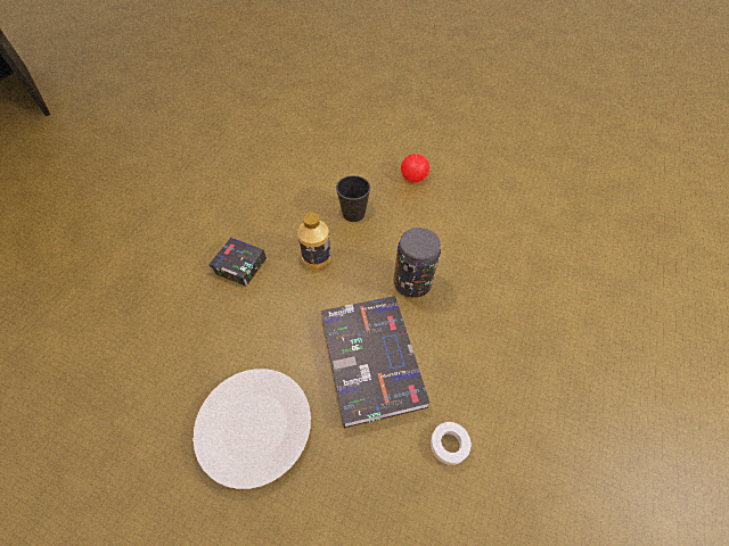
Q: how far is the spot at pixel (658, 423) from the spot at pixel (404, 284) in real life
No need to be exact.
A: 47 cm.
Q: Depth check: is the bottle near (314, 241) in front of the plate near (252, 428) from the camera's point of view?
A: No.
Q: Looking at this photo, is the spot at pixel (385, 435) or the spot at pixel (404, 284) farther from where the picture was taken?
A: The spot at pixel (404, 284).
Q: which of the spot at pixel (674, 48) and the book near (373, 362) does the camera see from farther away
A: The spot at pixel (674, 48).
Q: What's the depth of the spot at pixel (658, 423) in this frame? No need to be exact.
A: 66 cm.
